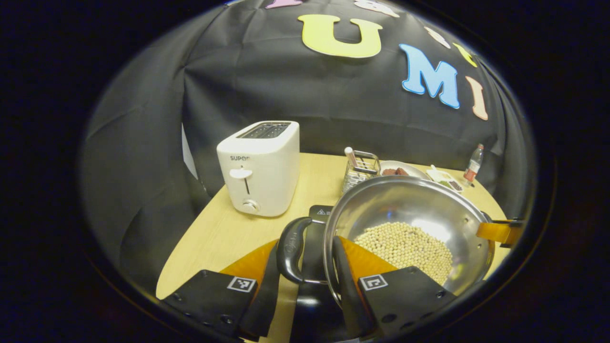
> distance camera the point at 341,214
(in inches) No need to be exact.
7 inches
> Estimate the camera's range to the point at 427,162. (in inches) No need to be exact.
22 inches
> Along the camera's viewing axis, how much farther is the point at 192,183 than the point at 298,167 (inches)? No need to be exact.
6 inches
